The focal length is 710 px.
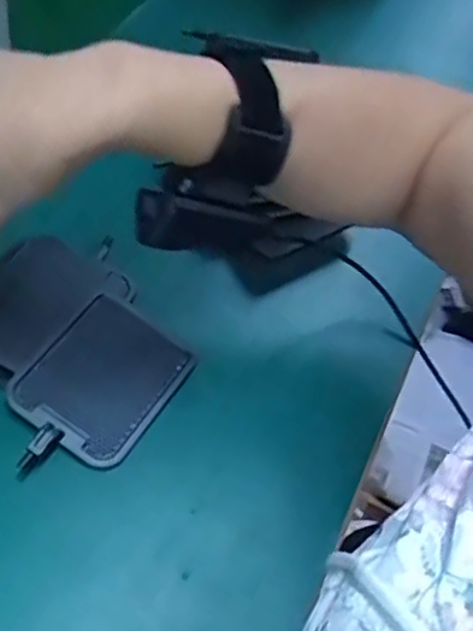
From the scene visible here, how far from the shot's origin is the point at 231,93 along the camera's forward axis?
12.65 inches

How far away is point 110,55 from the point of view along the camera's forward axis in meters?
0.315

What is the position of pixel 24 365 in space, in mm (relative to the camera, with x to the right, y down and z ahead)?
(-126, 30, 411)

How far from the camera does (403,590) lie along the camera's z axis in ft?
0.715

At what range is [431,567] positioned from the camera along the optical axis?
0.726 feet

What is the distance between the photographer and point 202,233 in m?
0.365

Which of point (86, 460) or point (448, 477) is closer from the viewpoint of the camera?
point (448, 477)

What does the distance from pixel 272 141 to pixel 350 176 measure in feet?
0.198

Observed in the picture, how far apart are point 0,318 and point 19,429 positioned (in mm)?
75

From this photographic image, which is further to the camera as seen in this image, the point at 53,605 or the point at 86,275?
the point at 86,275

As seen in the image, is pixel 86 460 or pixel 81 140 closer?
pixel 81 140

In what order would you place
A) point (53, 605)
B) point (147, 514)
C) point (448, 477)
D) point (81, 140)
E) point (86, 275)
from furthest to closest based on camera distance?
point (86, 275)
point (147, 514)
point (53, 605)
point (81, 140)
point (448, 477)

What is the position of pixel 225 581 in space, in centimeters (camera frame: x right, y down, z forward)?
(-0.6, 14.0, 36.6)

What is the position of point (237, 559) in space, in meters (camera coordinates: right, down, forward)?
(0.000, 0.131, 0.373)

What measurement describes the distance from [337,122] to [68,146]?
5.37 inches

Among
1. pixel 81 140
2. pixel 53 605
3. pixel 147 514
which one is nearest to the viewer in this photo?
pixel 81 140

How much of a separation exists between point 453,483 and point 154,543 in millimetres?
186

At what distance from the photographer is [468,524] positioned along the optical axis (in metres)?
0.216

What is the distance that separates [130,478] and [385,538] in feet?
0.583

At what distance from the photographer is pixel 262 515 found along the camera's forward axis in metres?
0.391

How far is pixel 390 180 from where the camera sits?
0.362 m

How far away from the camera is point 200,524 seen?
38.2 centimetres

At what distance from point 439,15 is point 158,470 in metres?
0.714
